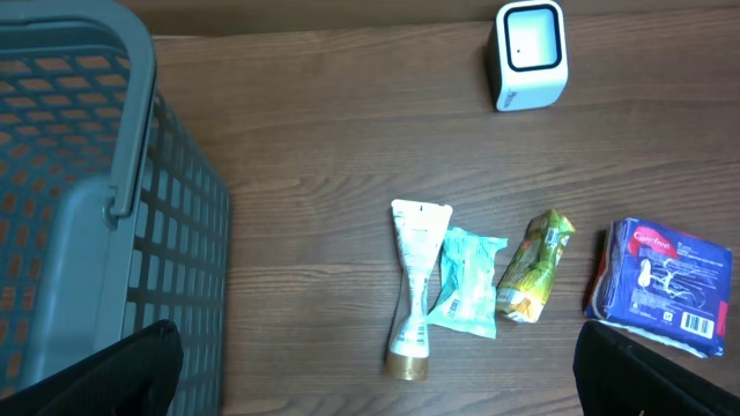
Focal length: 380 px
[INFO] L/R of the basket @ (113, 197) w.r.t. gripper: left
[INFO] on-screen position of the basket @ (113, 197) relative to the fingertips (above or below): above
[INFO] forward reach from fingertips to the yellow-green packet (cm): 27
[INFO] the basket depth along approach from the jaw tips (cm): 14
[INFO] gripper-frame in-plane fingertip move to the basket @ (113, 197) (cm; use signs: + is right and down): -16, 2
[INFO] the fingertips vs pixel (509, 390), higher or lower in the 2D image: higher
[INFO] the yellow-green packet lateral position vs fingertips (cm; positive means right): 17
